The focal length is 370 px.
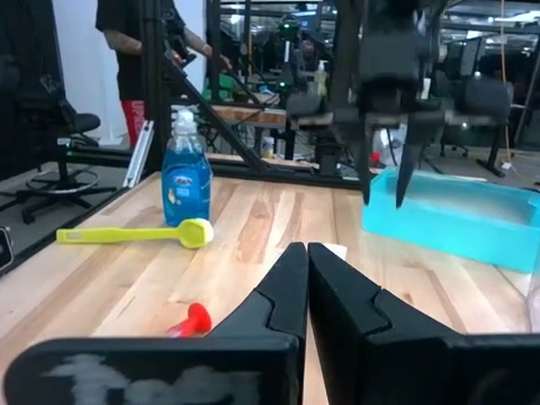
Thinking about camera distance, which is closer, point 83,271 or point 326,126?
point 326,126

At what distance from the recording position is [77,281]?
1.319ft

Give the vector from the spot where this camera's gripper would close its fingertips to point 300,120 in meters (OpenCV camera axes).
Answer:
(0.016, -0.095, 0.233)

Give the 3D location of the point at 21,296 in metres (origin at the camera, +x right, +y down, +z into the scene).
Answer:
(-0.249, 0.095, 0.372)

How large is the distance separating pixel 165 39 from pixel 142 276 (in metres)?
0.503

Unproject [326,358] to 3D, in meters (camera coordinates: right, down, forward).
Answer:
(0.013, 0.036, 0.084)

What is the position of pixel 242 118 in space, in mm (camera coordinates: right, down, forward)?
(-135, -417, 1825)

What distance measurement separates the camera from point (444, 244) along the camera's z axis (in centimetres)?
51.5

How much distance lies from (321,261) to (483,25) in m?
4.813

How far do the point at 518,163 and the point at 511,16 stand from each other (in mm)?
1645

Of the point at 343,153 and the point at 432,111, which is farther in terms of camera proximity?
the point at 343,153

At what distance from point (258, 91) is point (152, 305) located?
1935mm

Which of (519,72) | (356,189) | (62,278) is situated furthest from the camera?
(519,72)

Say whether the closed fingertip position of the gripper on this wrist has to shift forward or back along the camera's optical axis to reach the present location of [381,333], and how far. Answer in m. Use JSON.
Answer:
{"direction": "back", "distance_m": 0.050}

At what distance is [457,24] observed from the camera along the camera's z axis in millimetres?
3860

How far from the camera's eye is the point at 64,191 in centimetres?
267.3

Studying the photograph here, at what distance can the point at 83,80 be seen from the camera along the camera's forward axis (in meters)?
3.589

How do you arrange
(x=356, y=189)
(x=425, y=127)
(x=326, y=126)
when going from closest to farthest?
(x=425, y=127)
(x=326, y=126)
(x=356, y=189)

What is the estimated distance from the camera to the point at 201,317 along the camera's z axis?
0.332 m

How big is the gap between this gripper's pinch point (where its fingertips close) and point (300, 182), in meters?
0.665

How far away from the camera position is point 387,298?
0.232 feet

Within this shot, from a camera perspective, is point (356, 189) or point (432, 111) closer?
point (432, 111)

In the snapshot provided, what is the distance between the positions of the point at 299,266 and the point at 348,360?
25 mm

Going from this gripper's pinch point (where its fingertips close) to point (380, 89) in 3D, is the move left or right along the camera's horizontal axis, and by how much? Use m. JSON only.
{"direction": "right", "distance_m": 0.080}

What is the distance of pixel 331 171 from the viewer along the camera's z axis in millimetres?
781

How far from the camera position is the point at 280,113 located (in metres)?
1.795
